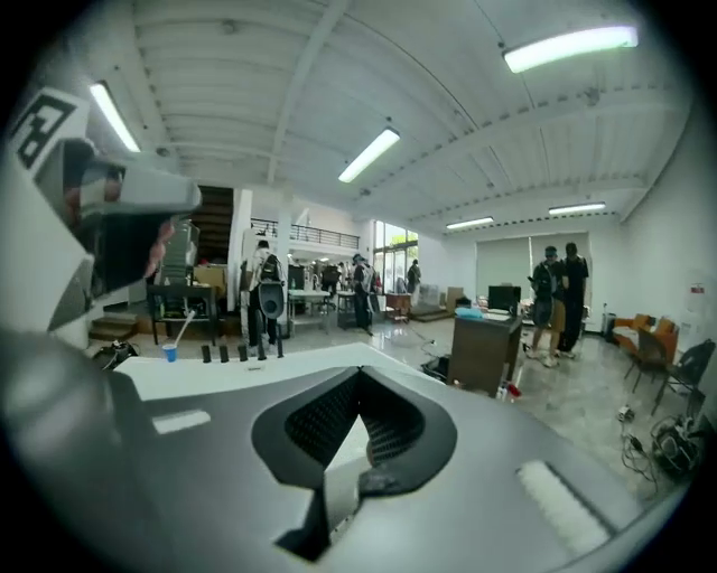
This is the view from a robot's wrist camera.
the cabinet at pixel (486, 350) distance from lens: 3.4 ft
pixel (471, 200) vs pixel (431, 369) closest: Pixel (431, 369)
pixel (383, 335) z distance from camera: 10.4 ft
